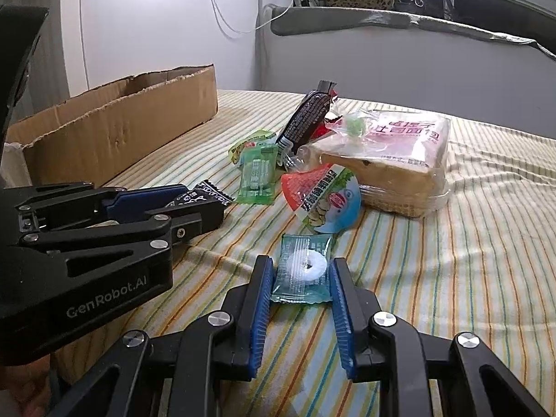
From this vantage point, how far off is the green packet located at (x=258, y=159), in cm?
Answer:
That's 18.8 cm.
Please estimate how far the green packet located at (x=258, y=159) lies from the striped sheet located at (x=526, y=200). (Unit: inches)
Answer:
Roughly 8.4 in in a straight line.
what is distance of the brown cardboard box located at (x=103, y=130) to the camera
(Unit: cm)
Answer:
The depth is 17.3 cm.
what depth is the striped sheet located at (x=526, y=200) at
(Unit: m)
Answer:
0.173 m, roughly.
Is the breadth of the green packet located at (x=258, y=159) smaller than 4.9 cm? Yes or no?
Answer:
yes
